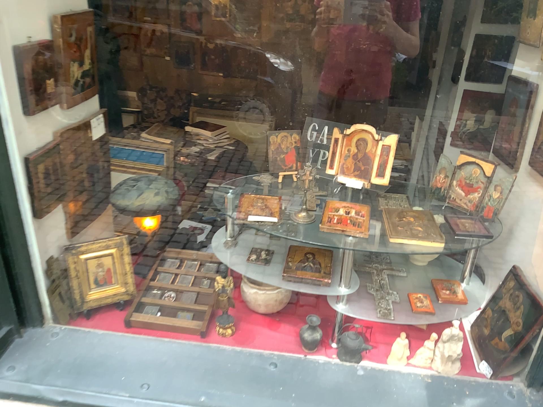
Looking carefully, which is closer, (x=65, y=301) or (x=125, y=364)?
(x=125, y=364)

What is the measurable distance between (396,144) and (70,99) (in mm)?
963

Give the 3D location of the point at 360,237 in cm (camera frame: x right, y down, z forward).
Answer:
(25, 9, 123)

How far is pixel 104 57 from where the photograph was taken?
1016 mm

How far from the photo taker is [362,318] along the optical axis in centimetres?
141

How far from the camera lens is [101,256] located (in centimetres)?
149

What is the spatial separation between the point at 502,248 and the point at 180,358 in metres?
1.11

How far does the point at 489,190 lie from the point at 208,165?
0.86 m

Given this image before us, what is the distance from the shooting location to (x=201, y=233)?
1979 millimetres

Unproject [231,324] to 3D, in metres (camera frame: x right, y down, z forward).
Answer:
(-0.11, 0.39, 1.44)

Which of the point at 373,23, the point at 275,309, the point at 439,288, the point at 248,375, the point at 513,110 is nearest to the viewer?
the point at 373,23

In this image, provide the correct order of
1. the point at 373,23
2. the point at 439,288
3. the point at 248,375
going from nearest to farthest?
the point at 373,23, the point at 248,375, the point at 439,288

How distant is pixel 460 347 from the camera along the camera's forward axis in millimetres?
1349

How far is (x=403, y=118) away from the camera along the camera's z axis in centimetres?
102

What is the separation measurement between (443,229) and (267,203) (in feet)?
1.69

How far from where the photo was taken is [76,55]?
134cm

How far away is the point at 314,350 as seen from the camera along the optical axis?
4.52ft

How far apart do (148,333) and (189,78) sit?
31.8 inches

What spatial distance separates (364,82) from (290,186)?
475mm

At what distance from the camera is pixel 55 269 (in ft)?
4.63

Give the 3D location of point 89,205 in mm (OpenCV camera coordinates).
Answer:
(-624, 6, 1585)

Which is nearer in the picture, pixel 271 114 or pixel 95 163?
pixel 271 114

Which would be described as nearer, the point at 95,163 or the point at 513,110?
the point at 513,110
